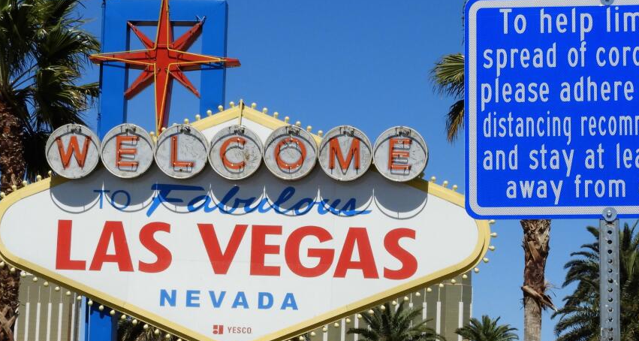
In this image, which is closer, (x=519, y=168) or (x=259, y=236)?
(x=519, y=168)

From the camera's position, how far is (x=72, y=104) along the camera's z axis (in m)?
22.5

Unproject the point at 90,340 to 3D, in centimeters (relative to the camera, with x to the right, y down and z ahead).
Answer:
(-366, 272, 1766)

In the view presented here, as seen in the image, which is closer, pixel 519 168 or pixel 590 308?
pixel 519 168

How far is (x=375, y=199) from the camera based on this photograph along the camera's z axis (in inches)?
666

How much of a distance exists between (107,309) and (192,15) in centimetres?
526

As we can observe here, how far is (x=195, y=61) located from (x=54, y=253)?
404cm

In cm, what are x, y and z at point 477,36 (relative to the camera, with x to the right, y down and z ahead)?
(128, -108, 888)

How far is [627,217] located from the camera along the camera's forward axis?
8390 millimetres

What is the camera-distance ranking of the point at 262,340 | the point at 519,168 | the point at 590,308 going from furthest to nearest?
the point at 590,308, the point at 262,340, the point at 519,168

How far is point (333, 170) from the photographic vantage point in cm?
1688

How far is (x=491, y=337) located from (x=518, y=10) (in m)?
54.0

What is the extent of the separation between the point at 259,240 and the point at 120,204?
228 centimetres

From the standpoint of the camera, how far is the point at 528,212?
27.7 feet

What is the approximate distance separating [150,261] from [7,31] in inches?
283

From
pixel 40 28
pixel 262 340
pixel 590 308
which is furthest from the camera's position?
pixel 590 308

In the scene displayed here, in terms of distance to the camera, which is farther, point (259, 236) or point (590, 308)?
point (590, 308)

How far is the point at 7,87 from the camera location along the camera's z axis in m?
22.1

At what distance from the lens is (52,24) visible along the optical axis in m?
22.7

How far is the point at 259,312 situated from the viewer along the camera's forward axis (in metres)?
16.8

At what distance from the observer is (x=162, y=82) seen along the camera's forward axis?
749 inches

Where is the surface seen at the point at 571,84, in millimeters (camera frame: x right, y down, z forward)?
(1986, -679, 8654)

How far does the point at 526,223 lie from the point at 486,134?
18683 millimetres
